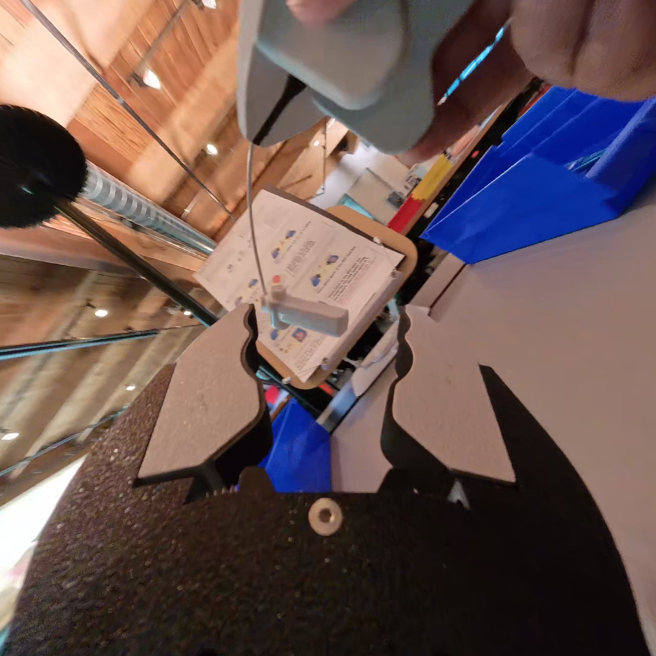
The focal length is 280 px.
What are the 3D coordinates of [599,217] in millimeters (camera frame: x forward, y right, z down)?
(260, 257, -104)

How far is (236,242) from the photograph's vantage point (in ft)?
2.192

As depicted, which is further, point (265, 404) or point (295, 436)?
point (295, 436)

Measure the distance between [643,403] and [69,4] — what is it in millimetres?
3188

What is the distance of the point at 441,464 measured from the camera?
62 mm

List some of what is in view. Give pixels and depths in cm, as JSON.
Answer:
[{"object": "grey table", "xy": [550, 337], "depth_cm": 22.6}, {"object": "blue bin", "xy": [532, 199], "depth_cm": 28.3}, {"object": "board", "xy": [340, 270], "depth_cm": 52.5}, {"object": "small grey block", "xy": [305, 316], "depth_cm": 13.5}, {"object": "thin white rod", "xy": [251, 220], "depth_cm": 42.4}]

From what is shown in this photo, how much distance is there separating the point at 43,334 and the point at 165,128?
2.686 meters

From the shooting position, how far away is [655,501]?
0.381ft

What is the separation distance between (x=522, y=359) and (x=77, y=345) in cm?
459.0

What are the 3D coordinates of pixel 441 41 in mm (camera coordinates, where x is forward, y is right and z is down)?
(94, 39, -97)

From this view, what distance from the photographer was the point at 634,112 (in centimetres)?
33.0

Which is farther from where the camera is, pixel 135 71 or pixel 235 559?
pixel 135 71

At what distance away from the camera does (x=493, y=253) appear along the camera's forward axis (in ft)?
1.384

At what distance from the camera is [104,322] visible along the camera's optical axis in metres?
4.305

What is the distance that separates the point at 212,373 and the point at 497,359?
0.268 meters

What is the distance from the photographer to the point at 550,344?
22.1 centimetres

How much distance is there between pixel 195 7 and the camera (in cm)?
250.8

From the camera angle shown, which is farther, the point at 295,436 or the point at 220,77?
the point at 220,77
